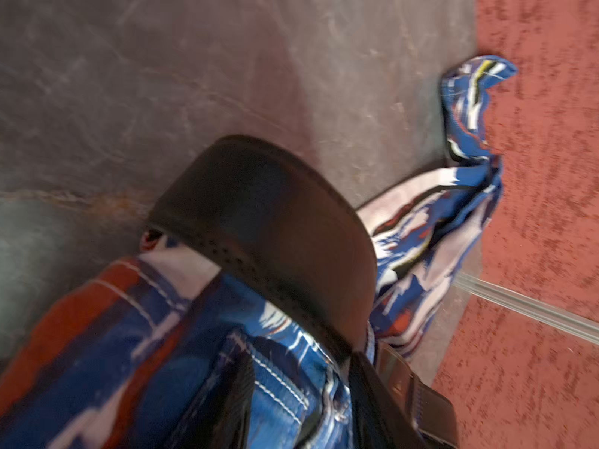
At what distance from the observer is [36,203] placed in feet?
0.272

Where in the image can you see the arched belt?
[274,217]

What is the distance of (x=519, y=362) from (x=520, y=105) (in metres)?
0.565

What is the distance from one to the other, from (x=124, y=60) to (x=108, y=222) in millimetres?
55

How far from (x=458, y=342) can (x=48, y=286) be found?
806mm

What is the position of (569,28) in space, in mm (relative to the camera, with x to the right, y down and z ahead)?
(265, -180, 244)

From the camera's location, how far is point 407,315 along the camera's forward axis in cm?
26.3

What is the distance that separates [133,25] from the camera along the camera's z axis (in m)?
0.088

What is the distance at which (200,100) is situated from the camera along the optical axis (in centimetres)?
10.8

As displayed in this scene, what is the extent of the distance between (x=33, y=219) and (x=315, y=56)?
0.470ft

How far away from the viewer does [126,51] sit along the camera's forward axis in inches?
3.47

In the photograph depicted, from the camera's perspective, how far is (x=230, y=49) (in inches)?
4.37

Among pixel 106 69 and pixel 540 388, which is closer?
pixel 106 69

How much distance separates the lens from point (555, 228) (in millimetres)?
426

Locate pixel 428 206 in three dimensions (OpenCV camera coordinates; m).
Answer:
(0.136, -0.018, 0.264)

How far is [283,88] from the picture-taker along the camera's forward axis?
0.440 feet

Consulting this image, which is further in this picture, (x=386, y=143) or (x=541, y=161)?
(x=541, y=161)

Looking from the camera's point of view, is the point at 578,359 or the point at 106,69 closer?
the point at 106,69
